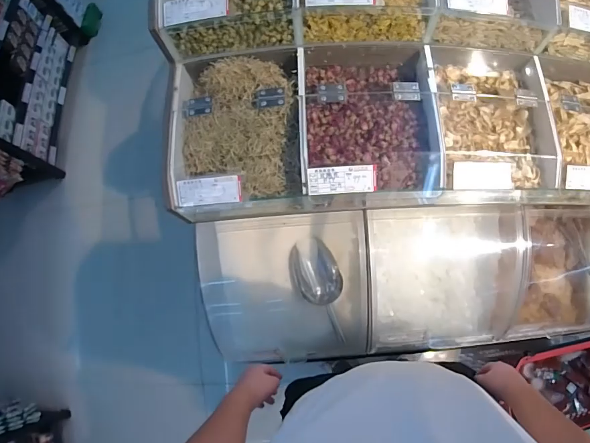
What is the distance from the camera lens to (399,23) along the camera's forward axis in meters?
0.55

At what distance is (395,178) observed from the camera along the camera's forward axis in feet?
1.97

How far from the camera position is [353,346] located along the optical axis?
2.774 ft

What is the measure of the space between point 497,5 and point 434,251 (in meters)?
0.51

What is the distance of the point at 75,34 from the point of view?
71.67 inches

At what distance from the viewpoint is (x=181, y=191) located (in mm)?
583

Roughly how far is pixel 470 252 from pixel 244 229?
0.47 metres

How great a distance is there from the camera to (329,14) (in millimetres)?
536

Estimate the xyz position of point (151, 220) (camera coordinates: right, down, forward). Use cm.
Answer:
(-63.2, -2.0, 174.2)

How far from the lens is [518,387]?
1.826ft

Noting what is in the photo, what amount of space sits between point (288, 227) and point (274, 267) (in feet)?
0.30

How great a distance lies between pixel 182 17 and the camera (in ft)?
1.71

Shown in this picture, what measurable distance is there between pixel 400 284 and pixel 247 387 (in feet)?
1.24

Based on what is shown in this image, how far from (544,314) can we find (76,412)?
5.897 ft

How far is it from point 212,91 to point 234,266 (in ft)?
1.31

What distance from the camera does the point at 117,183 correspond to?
177.4 centimetres

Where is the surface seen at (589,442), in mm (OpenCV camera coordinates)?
(348, 254, 342)

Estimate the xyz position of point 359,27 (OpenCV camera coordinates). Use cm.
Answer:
(8.7, -29.4, 56.5)
